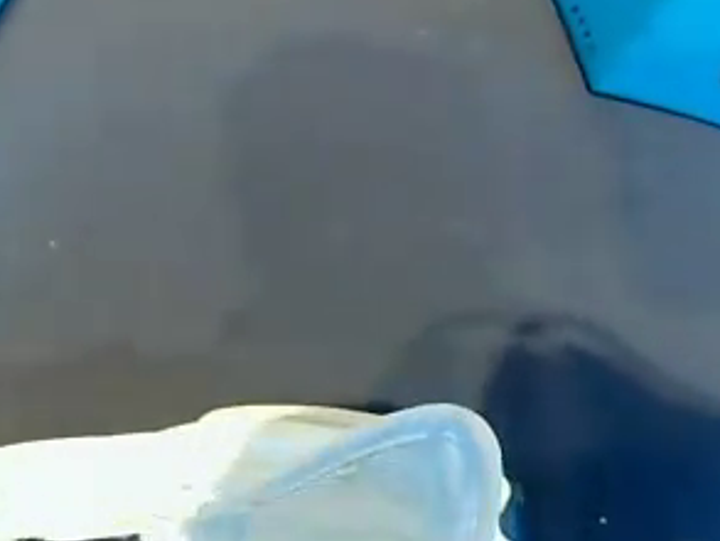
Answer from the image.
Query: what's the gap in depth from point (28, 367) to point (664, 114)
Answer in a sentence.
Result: Taking point (28, 367) as the reference, point (664, 114) is farther away by 100mm.
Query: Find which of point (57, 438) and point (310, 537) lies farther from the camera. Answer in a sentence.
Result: Given point (57, 438) and point (310, 537), the farther one from the lens is point (57, 438).
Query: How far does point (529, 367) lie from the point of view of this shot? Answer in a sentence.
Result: The camera is separated from point (529, 367) by 217mm.
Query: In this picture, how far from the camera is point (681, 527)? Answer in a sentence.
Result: The distance from the camera to point (681, 527) comes out to 193mm.
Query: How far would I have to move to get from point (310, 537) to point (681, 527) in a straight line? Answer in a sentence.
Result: Measured point to point, point (310, 537) and point (681, 527) are 184mm apart.
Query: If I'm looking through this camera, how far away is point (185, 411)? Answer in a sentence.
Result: Seen from the camera, point (185, 411) lies at a depth of 197mm.
